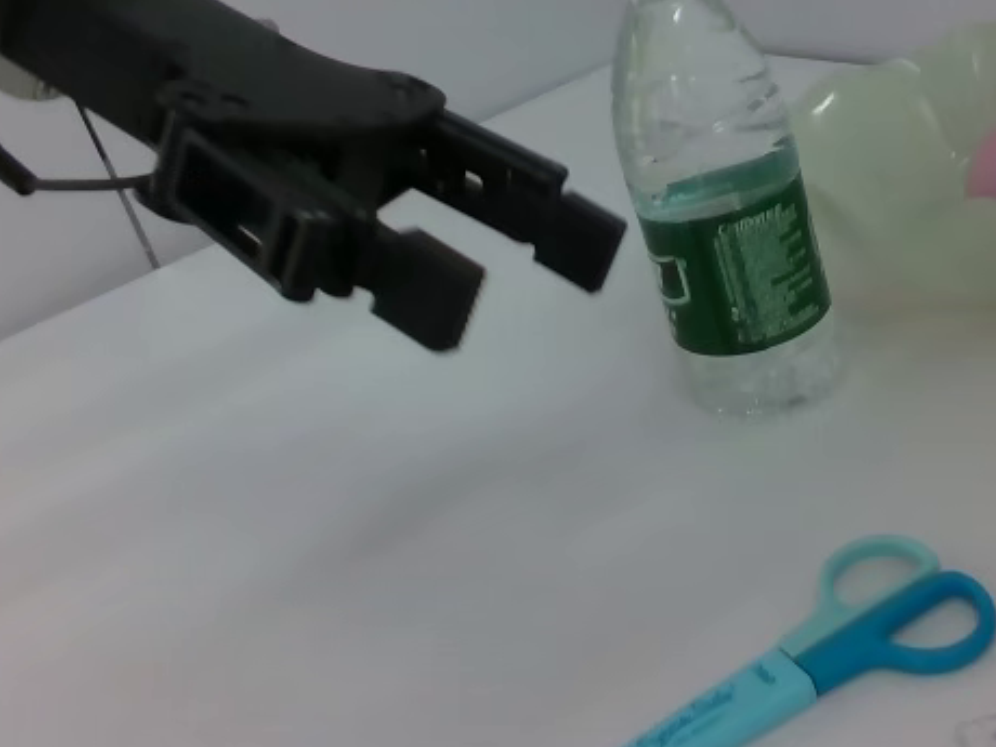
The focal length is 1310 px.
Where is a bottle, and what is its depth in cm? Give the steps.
Position in the image: (702, 133)
Edges: (625, 182), (794, 143)
Apparent size = √((794 − 625)² + (182 − 143)²) = 173 px
True size ≈ 5.9 cm
Distance = focal length × true size / apparent size = 1310 × 5.9 / 173 = 44.7 cm
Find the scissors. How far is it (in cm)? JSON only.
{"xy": [843, 641], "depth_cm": 34.4}
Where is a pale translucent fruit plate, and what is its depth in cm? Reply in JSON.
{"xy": [890, 133], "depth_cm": 60.6}
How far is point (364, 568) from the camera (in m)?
0.456
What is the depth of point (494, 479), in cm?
48.4
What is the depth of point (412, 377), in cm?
58.7
